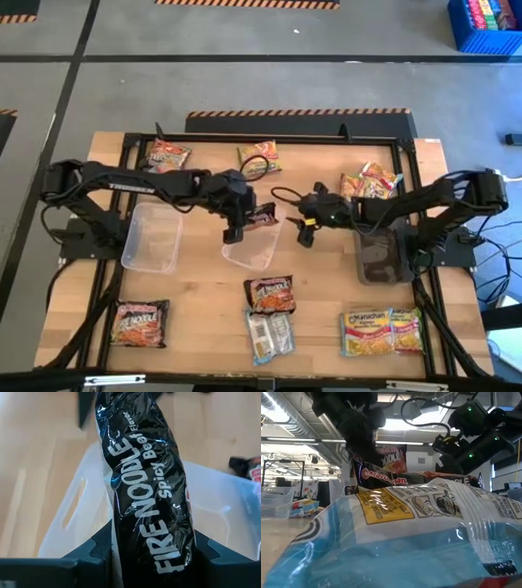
Is it the case that the surface at (220, 513) is closer to the camera than the dark maroon Fire Noodle packet at (145, 485)?
Answer:
No
In this picture, how far from the camera is the surface at (252, 575)?
Answer:
Roughly 4.0 cm
Along the viewing direction, how far away is the surface at (75, 557)?
Answer:
Roughly 5.8 cm
I'm wondering how far the surface at (118, 566) is from the surface at (220, 513).
Answer:
Roughly 21.4 cm
Could you estimate how far the surface at (217, 504) is from the camera?
Answer:
Roughly 24.2 cm
Along the optical axis, what's the offset from the surface at (224, 533) to the surface at (54, 450)?
Answer:
Roughly 3.9 cm
What is the direct line distance between the surface at (75, 557) and the dark maroon Fire Noodle packet at (145, 485)?
Answer:
Roughly 3.5 cm
The surface at (217, 504) and the surface at (54, 450): distance?
Answer:
Roughly 25.1 cm
